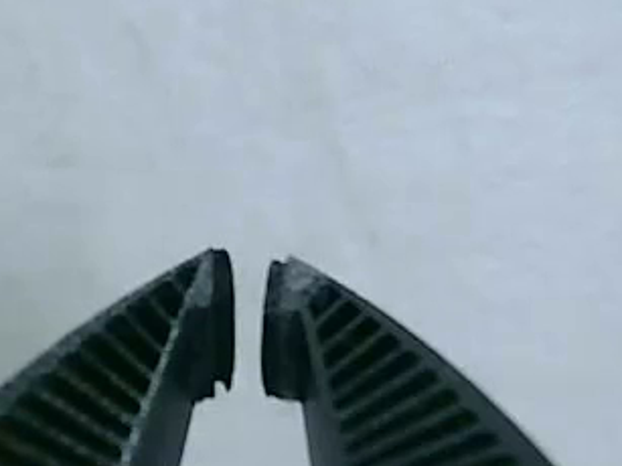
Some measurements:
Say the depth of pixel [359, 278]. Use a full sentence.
From the lens, pixel [359, 278] is about 199 mm away.
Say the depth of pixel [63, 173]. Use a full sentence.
From the lens, pixel [63, 173] is about 199 mm away.
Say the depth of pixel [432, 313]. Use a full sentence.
From the lens, pixel [432, 313] is about 198 mm away.
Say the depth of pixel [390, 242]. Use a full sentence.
From the lens, pixel [390, 242] is about 201 mm away.
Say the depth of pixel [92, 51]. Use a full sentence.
From the lens, pixel [92, 51] is about 205 mm away.
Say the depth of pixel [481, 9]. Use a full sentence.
From the lens, pixel [481, 9] is about 212 mm away.
